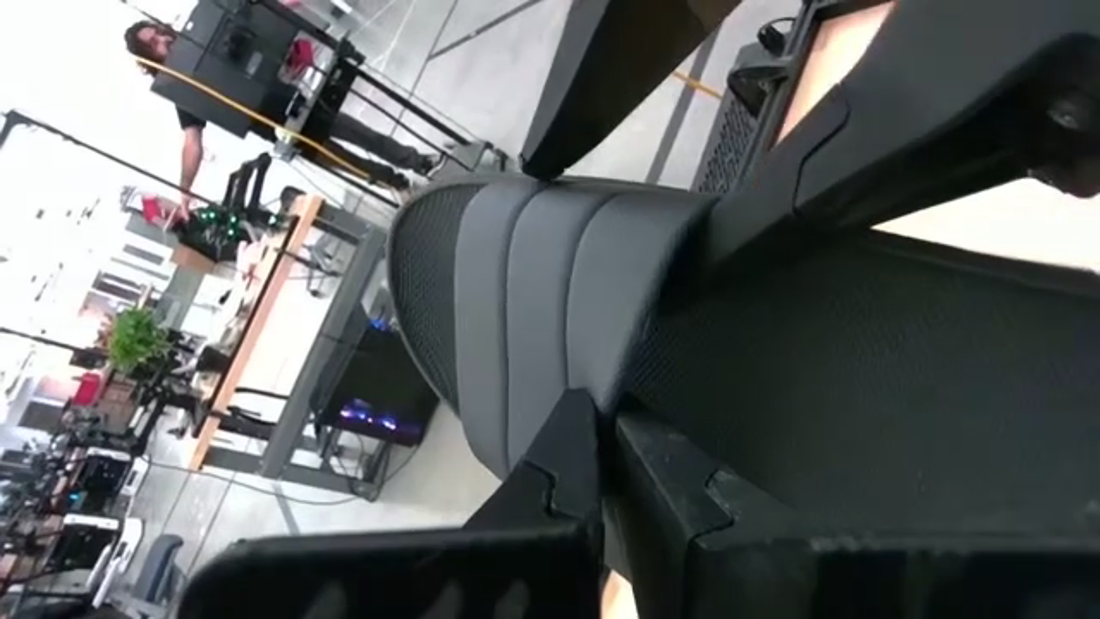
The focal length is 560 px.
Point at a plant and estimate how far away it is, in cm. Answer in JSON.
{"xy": [140, 337], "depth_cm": 219.2}
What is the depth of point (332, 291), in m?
2.60
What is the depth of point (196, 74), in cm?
246.6
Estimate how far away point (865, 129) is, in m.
0.08
